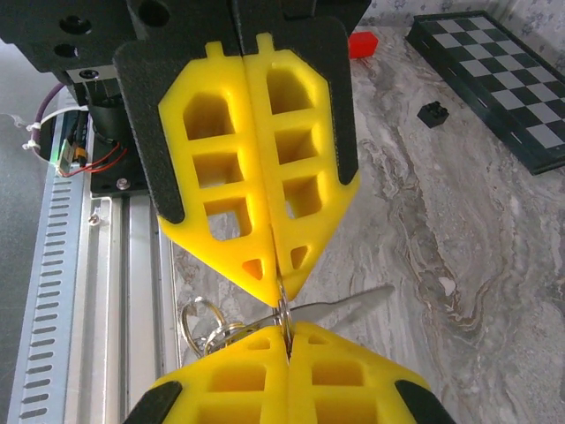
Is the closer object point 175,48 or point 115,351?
point 175,48

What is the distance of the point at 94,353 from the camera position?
0.979 feet

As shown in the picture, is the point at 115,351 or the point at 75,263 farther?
the point at 75,263

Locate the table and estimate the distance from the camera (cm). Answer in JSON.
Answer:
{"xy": [459, 265], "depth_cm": 40.0}

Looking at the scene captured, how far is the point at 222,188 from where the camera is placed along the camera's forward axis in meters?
0.079

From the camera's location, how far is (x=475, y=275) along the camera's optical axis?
396 millimetres

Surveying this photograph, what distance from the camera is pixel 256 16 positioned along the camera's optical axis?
0.243 feet

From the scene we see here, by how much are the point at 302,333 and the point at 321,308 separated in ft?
0.902

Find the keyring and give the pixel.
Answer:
[199, 320]

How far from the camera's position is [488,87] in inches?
21.21

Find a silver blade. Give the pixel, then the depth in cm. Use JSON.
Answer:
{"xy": [311, 312], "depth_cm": 34.6}

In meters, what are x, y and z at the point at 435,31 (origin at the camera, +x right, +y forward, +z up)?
(0.274, 0.615, 0.326)

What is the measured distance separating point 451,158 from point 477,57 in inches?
8.84

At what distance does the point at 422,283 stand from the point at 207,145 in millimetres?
361

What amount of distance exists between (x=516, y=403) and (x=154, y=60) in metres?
0.414

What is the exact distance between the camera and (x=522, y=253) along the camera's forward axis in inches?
16.64

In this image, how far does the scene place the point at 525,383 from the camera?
1.104ft

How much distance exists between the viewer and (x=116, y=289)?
331 mm

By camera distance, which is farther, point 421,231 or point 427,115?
point 427,115

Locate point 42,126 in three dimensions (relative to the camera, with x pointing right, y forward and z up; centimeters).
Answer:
(-29.9, 42.3, 10.6)
